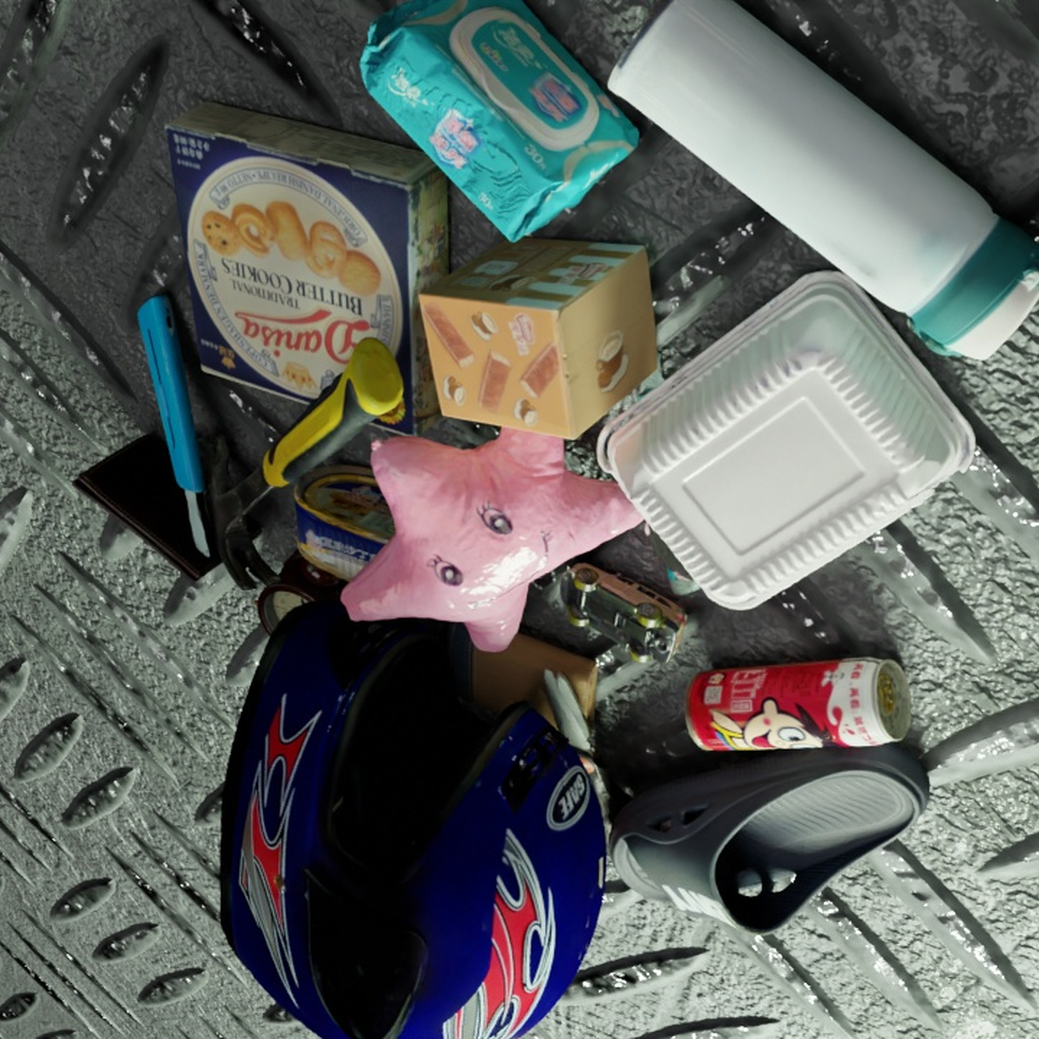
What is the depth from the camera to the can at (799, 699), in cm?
83.8
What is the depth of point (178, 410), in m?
0.97
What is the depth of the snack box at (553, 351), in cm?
74.3
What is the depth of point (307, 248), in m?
0.82
